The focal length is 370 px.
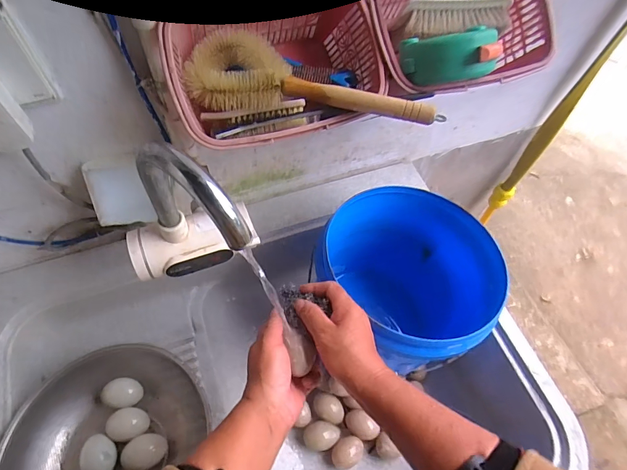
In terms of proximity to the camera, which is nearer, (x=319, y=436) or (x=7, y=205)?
(x=7, y=205)

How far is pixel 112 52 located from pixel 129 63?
0.074 ft

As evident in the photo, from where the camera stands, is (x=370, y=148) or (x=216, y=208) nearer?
(x=216, y=208)

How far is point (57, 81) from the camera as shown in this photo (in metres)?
0.38

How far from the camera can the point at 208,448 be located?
320mm

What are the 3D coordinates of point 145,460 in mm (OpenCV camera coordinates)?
(-237, 317, 504)

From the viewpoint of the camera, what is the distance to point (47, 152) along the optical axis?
16.38 inches

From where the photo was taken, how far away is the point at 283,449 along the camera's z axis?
64.7 centimetres

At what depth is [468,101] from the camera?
708 mm

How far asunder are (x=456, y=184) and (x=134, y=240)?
2.562 feet

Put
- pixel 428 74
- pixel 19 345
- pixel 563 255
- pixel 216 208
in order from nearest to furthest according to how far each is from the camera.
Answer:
pixel 216 208 < pixel 428 74 < pixel 19 345 < pixel 563 255

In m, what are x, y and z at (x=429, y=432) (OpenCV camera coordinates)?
(0.099, 0.170, 0.333)

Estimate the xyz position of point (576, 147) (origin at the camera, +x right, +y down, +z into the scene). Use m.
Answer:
(1.447, -0.484, 2.220)

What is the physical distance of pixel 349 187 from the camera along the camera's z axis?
0.72m

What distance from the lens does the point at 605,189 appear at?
2.08 m

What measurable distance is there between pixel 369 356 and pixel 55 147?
43.3 cm

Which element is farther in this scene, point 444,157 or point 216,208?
point 444,157

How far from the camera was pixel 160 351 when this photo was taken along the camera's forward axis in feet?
1.78

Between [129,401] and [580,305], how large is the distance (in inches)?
69.57

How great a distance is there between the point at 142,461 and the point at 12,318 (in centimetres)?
29.6

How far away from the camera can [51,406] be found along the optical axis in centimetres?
49.8

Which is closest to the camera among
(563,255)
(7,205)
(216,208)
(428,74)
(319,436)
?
(216,208)

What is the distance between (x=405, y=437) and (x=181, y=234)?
1.001 ft
